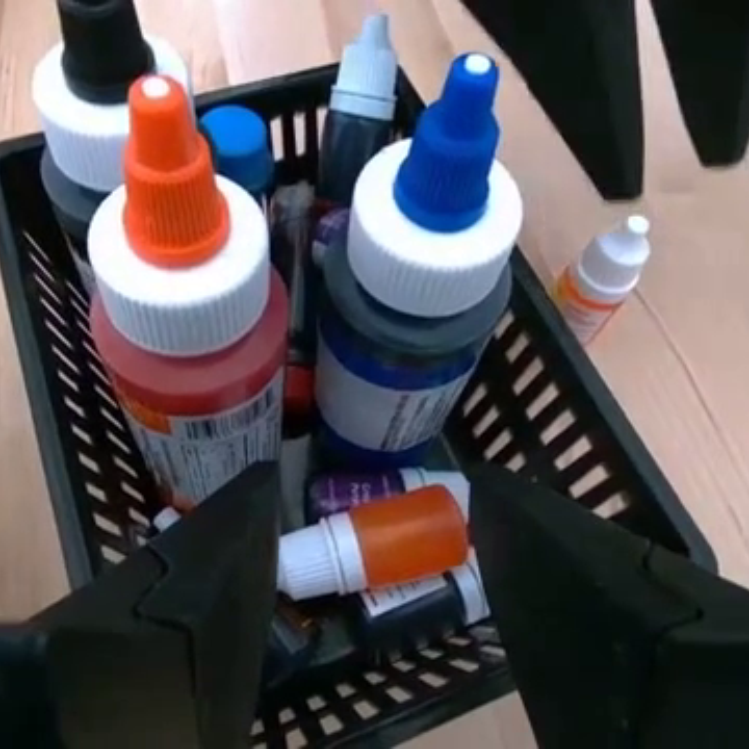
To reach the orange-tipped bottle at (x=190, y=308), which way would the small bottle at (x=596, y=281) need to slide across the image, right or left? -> Left.
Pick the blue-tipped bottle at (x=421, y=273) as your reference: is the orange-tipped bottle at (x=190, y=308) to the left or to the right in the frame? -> Left.
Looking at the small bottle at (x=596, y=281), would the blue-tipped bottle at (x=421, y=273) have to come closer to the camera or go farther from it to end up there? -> Farther.
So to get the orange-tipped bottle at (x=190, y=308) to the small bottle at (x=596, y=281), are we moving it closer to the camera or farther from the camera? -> Farther.
